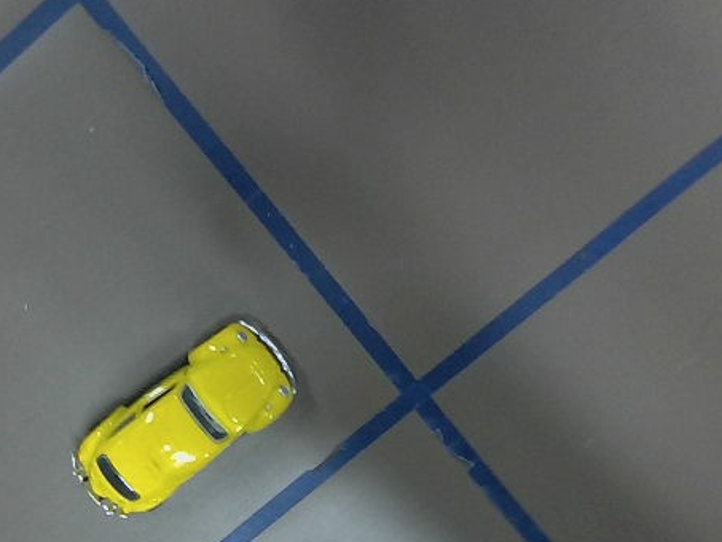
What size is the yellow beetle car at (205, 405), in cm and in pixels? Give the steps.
True size ≈ 11.5 cm
Edges: (87, 492), (281, 350)
Apparent size = sqrt((281 - 87)^2 + (492 - 350)^2) = 240 px
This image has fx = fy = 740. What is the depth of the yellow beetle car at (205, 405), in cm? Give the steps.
Depth = focal length * true size / apparent size = 740 * 11.5 / 240 = 35.5 cm
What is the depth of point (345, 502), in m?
0.372
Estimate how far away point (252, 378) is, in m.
0.332
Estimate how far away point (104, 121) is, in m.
0.335
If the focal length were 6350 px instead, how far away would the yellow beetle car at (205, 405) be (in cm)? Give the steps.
Depth = focal length * true size / apparent size = 6350 * 11.5 / 240 = 304.3 cm
